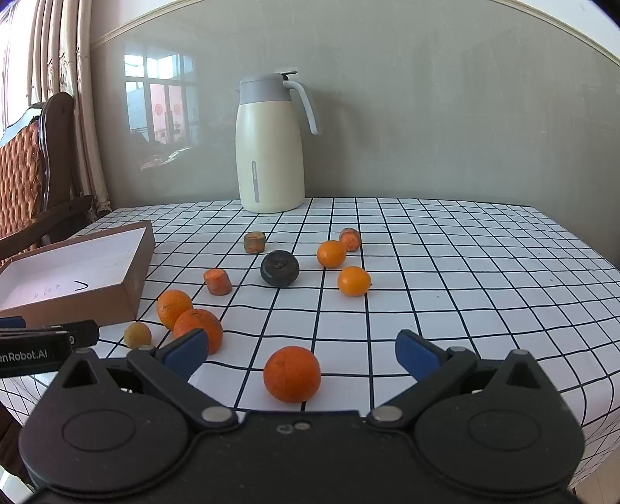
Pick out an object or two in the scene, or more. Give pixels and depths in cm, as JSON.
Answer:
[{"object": "brownish chunk", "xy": [254, 242], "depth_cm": 38.9}, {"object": "cream jug", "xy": [269, 147], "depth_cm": 49.0}, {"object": "lone orange", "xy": [291, 374], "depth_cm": 17.2}, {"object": "small yellowish fruit", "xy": [136, 335], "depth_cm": 22.0}, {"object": "carrot stub", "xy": [218, 281], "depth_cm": 30.1}, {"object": "dark round fruit", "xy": [280, 268], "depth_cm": 31.3}]

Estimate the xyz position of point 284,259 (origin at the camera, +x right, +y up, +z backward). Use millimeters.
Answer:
(-23, 5, -317)

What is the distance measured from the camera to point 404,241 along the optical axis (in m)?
0.406

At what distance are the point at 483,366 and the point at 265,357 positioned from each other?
0.590 feet

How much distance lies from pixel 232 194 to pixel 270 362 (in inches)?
22.44

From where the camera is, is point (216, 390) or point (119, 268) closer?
point (216, 390)

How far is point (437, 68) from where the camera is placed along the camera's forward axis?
478 mm

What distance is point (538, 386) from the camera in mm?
58

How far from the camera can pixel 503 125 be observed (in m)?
0.504

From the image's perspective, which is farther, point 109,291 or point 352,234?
point 352,234

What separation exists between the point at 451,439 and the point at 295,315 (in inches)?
9.20

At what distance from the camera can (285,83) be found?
1.489 ft

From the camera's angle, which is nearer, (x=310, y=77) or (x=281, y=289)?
(x=281, y=289)

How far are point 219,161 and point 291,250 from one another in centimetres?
38.5

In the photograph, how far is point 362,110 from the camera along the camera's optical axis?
21.80 inches

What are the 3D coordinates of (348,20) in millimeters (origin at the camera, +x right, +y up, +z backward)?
(95, 529, -456)

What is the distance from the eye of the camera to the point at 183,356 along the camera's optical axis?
0.101 meters

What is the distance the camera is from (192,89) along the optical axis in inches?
22.37
